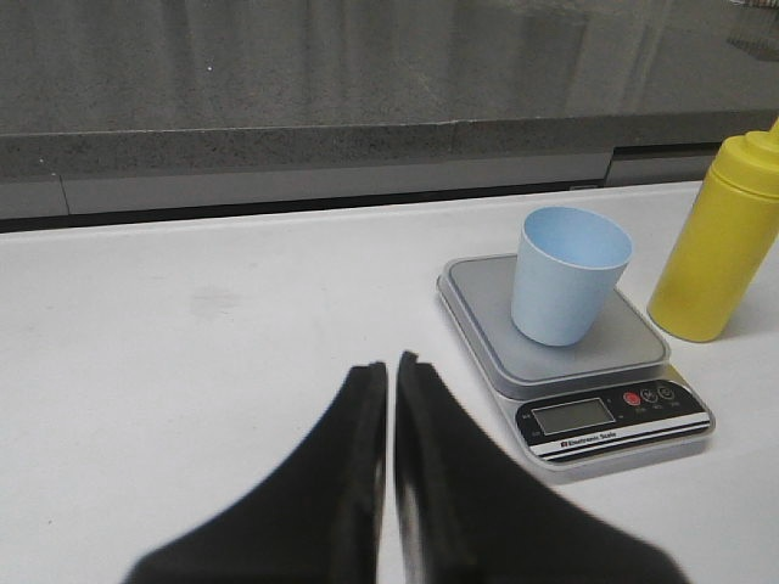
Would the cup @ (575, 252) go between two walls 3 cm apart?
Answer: no
